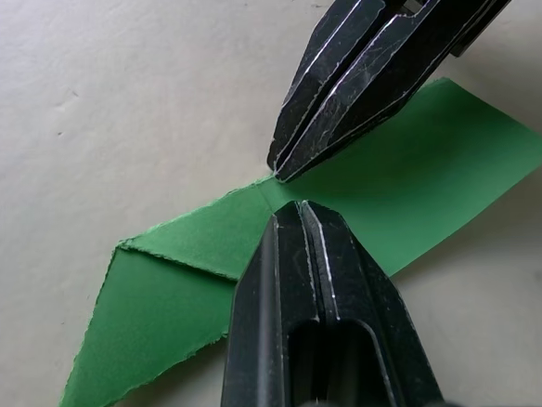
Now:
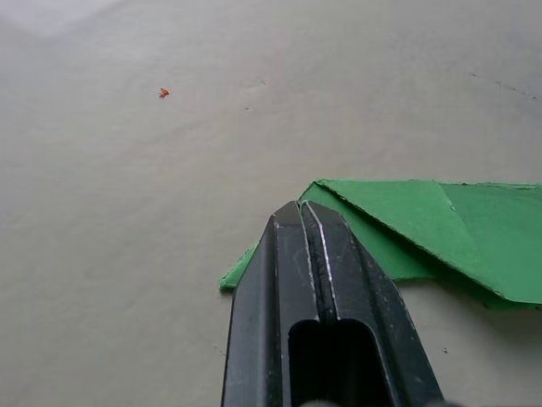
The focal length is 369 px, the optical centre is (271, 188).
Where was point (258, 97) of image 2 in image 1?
[71, 114]
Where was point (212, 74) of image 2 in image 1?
[13, 102]
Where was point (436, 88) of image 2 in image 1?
[275, 38]
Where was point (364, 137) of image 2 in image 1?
[196, 126]
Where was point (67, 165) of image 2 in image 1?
out of view
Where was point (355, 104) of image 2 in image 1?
[184, 87]
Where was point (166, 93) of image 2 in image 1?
out of view
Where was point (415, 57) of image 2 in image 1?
[248, 5]
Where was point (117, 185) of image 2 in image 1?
out of view
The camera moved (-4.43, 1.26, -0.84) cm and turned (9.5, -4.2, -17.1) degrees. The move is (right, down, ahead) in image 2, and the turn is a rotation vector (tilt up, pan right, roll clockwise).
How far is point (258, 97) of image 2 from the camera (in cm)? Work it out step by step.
Same point in image 1: (71, 114)
Lens distortion: small
Without the rotation = (71, 114) rotated by (-9.5, 4.2, 17.1) degrees = (129, 129)
Shift in x = 129 - 258 = -129 px
Pixels from centre = 129 - 271 = -142 px
Depth = (focal length · move right - pixels from centre · move ahead) / shift = (369 · (-4.43) - (-142) · (-0.84)) / (-129) = (-1634.67 - 119.28) / (-129) = -1753.95 / (-129) = 13.6 cm
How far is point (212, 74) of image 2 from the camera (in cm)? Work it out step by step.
Same point in image 1: (13, 102)
Lens distortion: small
Without the rotation = (13, 102) rotated by (-9.5, 4.2, 17.1) degrees = (84, 104)
Shift in x = 84 - 212 = -128 px
Pixels from centre = 84 - 271 = -187 px
Depth = (focal length · move right - pixels from centre · move ahead) / shift = (369 · (-4.43) - (-187) · (-0.84)) / (-128) = (-1634.67 - 157.08) / (-128) = -1791.75 / (-128) = 14.0 cm
